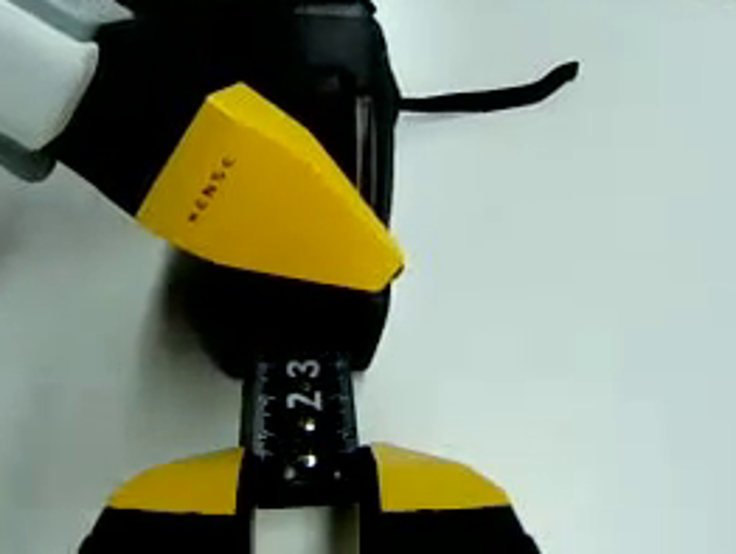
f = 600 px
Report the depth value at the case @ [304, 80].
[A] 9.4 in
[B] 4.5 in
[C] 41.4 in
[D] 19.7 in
[B] 4.5 in

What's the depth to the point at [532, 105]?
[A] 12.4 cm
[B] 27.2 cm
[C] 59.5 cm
[B] 27.2 cm

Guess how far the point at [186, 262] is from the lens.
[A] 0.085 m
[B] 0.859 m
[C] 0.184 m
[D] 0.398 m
[C] 0.184 m

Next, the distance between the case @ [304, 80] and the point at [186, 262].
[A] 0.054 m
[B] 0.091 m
[B] 0.091 m

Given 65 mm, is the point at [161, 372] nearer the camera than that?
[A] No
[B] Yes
[A] No

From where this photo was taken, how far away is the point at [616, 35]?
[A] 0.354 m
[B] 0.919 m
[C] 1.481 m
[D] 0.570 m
[A] 0.354 m

